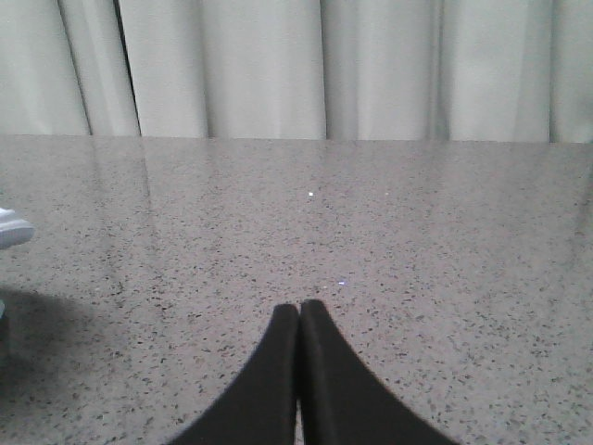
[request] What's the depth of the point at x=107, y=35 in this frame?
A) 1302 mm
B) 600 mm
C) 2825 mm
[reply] B
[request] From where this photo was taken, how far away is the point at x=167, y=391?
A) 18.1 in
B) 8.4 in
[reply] B
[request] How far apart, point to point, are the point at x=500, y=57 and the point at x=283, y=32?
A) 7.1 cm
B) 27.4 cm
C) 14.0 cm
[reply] B
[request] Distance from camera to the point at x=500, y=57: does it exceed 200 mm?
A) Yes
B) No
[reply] A
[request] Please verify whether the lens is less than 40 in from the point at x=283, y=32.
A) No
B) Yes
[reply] B
